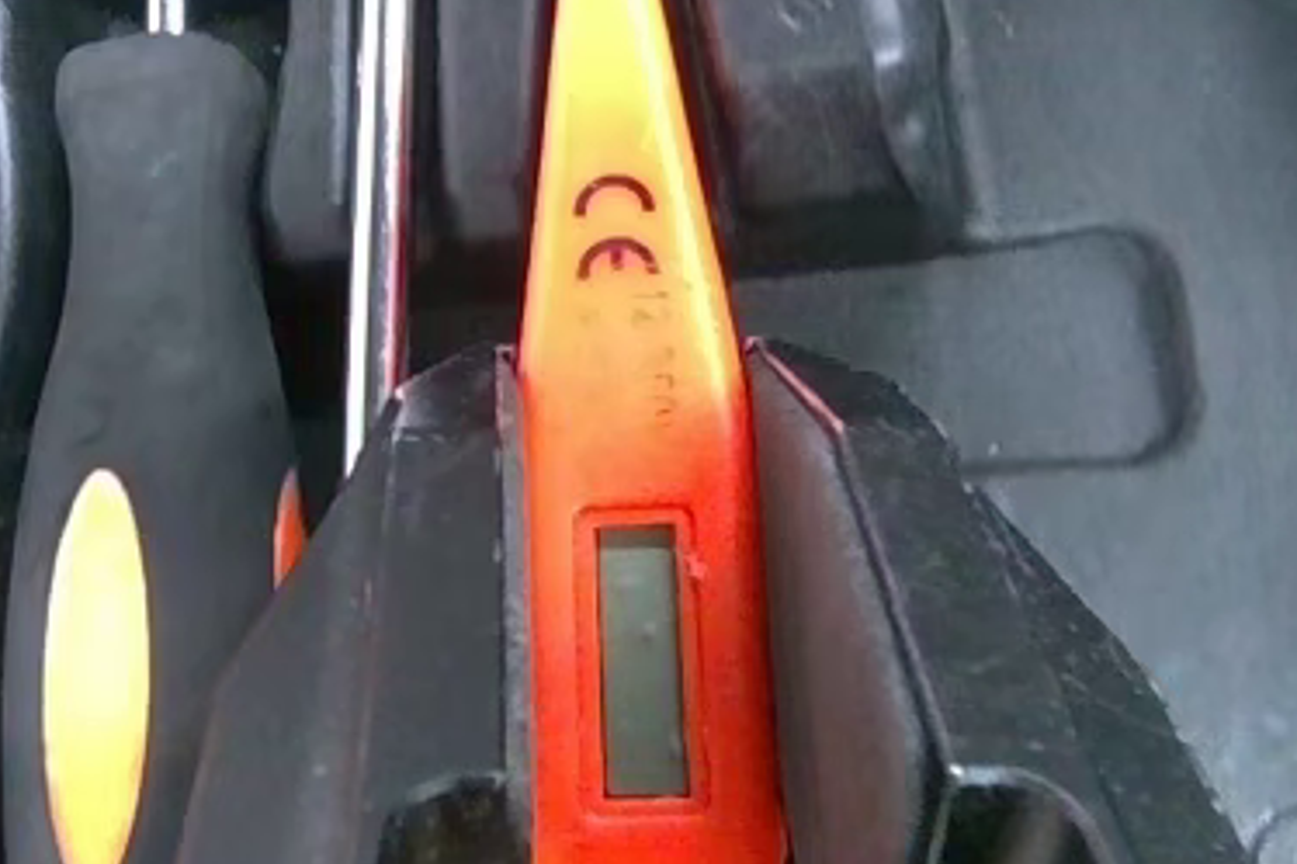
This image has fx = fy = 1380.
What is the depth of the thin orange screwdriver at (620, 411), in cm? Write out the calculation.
True size ~ 1.5 cm
Edge pixels: (522, 413), (751, 410)
Apparent size = sqrt((751 - 522)**2 + (413 - 410)**2) = 229 px
Distance = focal length * true size / apparent size = 1380 * 1.5 / 229 = 9.0 cm
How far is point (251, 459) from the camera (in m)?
0.11
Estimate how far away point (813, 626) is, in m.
0.08
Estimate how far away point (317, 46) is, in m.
0.12
